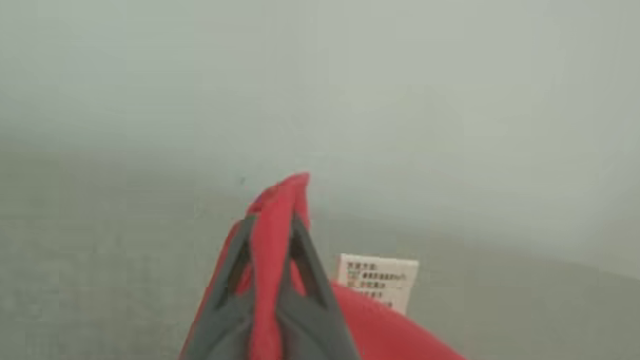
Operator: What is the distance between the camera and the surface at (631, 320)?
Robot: 20.9 inches
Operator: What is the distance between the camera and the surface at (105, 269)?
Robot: 10.0 inches
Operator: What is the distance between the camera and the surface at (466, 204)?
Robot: 24.6 inches
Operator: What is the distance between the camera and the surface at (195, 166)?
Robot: 19.8 inches
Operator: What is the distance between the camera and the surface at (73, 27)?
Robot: 15.8 inches
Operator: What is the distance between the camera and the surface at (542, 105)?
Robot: 22.3 inches
